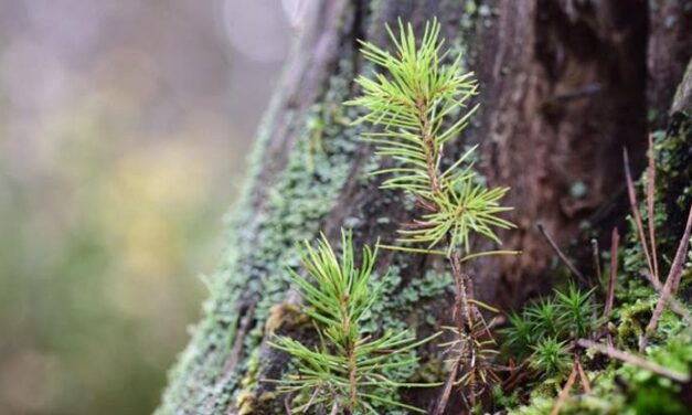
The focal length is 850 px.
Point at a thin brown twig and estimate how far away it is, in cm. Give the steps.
Pixel: (651, 206)
Opposite edges: (649, 135), (656, 279)
Span in the image = sqrt((656 - 649)**2 + (279 - 135)**2) = 144 px
Physical span ~ 5.0 cm
Distance = focal length * physical span / span in the image = 850 * 5.0 / 144 = 29.5 cm
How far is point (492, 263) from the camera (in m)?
0.344
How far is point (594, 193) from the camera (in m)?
0.378
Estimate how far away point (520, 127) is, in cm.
37.2
